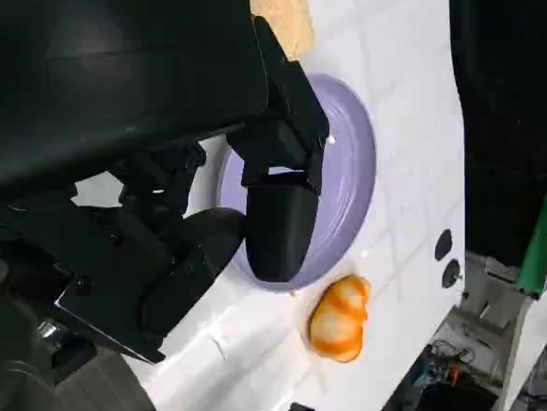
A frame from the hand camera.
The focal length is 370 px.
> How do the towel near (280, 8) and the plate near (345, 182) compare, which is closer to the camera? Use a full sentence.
Depth-wise, of the towel near (280, 8) and the plate near (345, 182), the nearer is the towel.
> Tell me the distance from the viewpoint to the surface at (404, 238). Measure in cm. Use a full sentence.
From the lens, the surface at (404, 238) is about 52.6 centimetres away.
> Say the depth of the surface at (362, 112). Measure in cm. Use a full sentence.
Measured from the camera, the surface at (362, 112) is 35.7 centimetres away.
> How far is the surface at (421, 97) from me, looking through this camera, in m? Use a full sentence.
The estimated depth of the surface at (421, 97) from the camera is 0.468 metres.
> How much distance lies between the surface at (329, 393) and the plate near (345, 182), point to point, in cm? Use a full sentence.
From the surface at (329, 393) to the plate near (345, 182) it is 29.4 centimetres.
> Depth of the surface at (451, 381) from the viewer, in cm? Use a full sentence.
The z-distance from the camera to the surface at (451, 381) is 199.4 centimetres.
